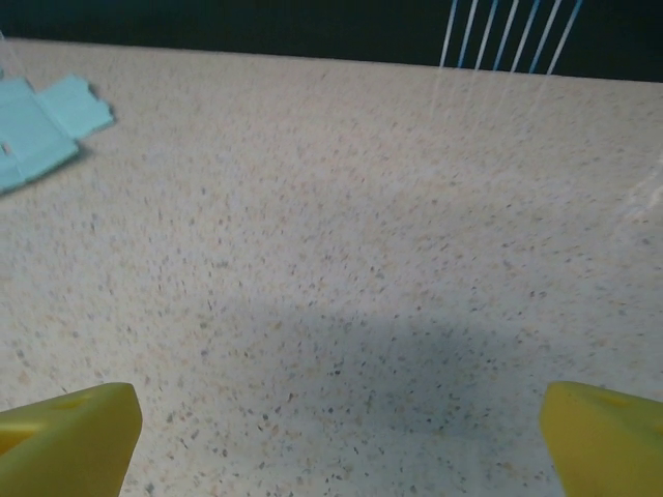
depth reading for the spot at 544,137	350 mm
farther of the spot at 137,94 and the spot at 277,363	the spot at 137,94
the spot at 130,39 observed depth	447 mm
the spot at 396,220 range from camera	289 mm
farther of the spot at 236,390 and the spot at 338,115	the spot at 338,115
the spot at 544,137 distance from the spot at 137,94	381 mm
